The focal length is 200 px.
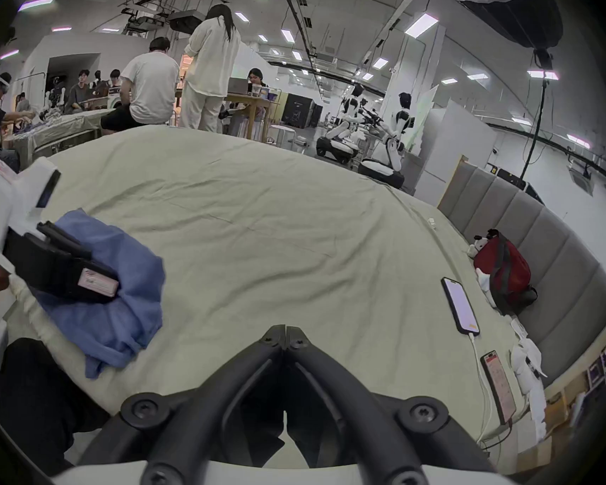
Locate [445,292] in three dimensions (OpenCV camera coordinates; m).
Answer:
(0.336, 0.117, 0.389)

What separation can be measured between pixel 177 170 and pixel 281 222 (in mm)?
357

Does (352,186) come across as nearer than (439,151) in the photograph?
Yes

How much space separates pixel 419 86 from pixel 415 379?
6475mm

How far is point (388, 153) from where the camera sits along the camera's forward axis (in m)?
2.656

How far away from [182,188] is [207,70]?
1.349m

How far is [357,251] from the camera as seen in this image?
40.5 cm

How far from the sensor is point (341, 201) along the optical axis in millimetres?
601

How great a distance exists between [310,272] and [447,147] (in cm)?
321.5

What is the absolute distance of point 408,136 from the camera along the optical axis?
2.716 metres

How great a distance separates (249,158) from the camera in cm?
70.1

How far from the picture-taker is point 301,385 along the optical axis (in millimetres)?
71

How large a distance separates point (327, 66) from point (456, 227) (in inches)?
323.62

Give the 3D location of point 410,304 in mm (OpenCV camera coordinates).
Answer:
(198, 112, 325)

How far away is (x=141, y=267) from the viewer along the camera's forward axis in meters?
0.150

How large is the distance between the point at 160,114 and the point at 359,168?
104.41 inches

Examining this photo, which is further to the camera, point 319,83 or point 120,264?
point 319,83

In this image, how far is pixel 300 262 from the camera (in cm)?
32.8

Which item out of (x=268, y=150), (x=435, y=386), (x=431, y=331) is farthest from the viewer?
(x=268, y=150)

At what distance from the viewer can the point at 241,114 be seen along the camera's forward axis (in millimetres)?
2179

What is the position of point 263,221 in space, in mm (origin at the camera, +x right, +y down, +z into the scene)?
(-78, -42, 392)

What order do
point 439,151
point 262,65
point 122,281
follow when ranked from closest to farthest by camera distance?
1. point 122,281
2. point 439,151
3. point 262,65

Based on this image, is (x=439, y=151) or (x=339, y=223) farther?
(x=439, y=151)
